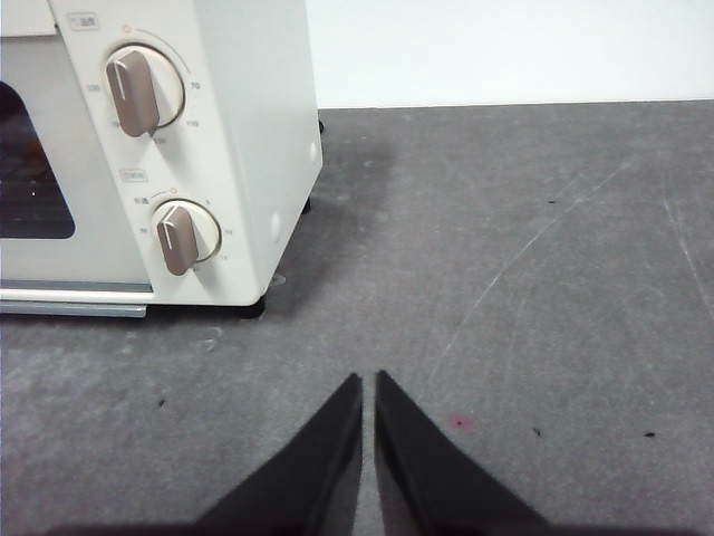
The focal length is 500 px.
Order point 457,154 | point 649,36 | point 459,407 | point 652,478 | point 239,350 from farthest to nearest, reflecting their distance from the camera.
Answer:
point 649,36 → point 457,154 → point 239,350 → point 459,407 → point 652,478

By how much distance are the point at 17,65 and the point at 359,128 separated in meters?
0.432

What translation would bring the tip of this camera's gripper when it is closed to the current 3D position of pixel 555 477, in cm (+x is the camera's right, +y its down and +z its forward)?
(8.3, 6.5, 10.3)

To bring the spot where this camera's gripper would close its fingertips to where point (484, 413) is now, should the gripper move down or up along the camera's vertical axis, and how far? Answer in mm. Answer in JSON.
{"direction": "down", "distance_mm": 45}

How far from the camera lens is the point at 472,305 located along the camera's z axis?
330 millimetres

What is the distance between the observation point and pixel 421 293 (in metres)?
0.343

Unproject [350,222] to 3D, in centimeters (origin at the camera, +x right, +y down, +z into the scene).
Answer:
(-1.3, -3.8, 43.0)

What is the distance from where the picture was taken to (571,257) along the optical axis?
1.216 feet

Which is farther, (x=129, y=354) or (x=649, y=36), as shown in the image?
(x=649, y=36)

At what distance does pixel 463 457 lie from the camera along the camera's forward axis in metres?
0.081

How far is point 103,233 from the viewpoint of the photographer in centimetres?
28.2

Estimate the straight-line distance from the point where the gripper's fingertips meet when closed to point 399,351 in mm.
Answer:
176

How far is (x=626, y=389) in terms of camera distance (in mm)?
266

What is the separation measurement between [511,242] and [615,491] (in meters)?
0.208

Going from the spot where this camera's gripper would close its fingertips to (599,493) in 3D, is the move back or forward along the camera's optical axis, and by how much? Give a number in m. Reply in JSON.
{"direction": "forward", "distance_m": 0.096}

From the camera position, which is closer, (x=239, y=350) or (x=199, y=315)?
(x=239, y=350)

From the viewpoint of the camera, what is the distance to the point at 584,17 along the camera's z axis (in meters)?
0.597

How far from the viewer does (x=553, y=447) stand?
239mm

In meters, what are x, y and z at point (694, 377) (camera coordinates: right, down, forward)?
(0.175, 0.060, 0.270)

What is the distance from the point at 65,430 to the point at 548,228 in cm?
35.5

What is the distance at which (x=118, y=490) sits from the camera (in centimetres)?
23.0

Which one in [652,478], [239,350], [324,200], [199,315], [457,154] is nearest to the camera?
[652,478]

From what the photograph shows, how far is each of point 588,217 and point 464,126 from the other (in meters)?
0.246

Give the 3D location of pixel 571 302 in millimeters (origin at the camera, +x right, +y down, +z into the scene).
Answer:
(133, 23, 327)

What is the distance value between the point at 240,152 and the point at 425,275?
0.536ft

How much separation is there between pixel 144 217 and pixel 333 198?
0.735 ft

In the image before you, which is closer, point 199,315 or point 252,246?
point 252,246
